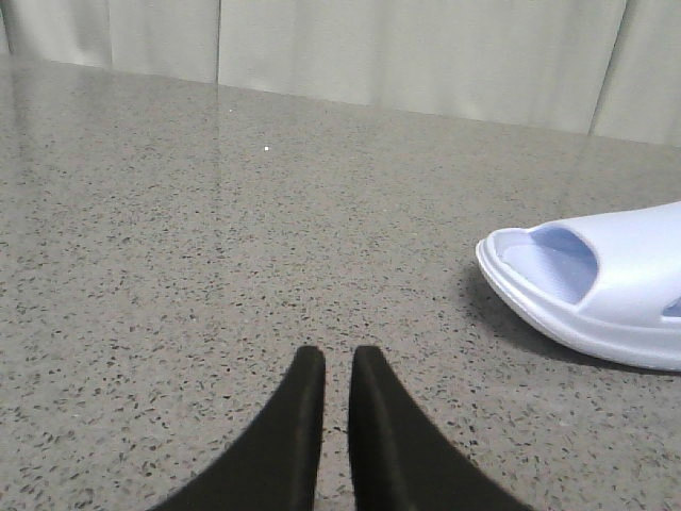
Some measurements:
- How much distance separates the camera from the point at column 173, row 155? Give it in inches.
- 15.6 in.
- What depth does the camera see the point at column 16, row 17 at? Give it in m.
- 0.566 m.
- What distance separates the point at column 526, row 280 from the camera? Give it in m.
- 0.236 m.
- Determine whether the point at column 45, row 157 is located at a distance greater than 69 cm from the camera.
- No.
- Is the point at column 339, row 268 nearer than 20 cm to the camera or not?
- No.
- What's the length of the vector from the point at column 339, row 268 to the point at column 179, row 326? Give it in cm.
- 9.3 cm.
